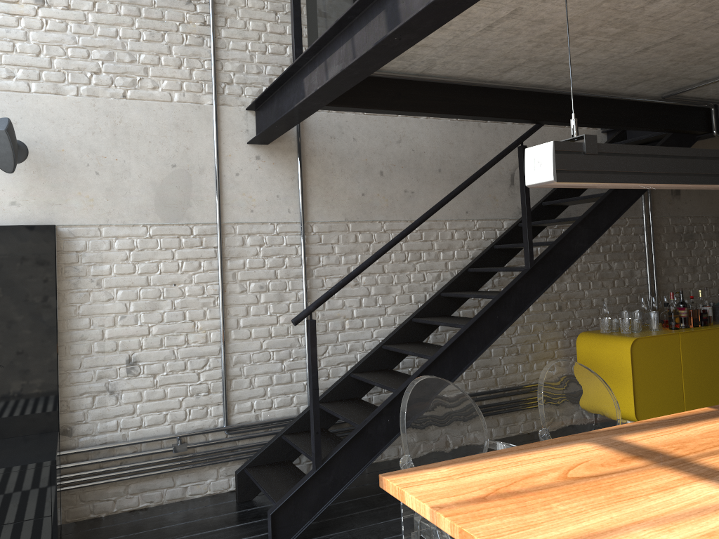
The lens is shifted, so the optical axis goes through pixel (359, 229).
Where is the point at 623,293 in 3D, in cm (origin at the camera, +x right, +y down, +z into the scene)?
(234, 57, 551)

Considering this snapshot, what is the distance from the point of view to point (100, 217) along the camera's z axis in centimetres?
376

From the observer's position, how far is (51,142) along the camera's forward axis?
145 inches

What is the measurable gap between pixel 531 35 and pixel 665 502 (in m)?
2.12

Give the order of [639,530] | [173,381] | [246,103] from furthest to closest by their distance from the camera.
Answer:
1. [246,103]
2. [173,381]
3. [639,530]

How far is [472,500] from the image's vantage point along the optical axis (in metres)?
1.76

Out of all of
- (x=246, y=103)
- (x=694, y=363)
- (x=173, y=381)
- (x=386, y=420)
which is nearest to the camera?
(x=386, y=420)

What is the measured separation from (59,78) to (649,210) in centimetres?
491

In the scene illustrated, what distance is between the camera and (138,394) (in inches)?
149

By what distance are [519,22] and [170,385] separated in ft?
9.50

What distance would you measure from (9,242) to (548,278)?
3.23 meters

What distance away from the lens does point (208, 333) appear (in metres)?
3.99

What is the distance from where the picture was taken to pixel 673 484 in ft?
5.96

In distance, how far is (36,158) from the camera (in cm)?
364

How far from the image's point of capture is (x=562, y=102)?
13.1 ft

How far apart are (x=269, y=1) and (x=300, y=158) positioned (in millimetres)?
1122

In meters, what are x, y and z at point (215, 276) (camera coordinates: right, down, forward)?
(-0.94, 0.31, 4.03)

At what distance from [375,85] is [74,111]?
1.83m

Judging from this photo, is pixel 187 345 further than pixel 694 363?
No

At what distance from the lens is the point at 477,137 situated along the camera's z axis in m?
4.96

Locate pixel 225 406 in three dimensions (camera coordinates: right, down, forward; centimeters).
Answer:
(-86, 114, 397)

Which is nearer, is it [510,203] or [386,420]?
[386,420]
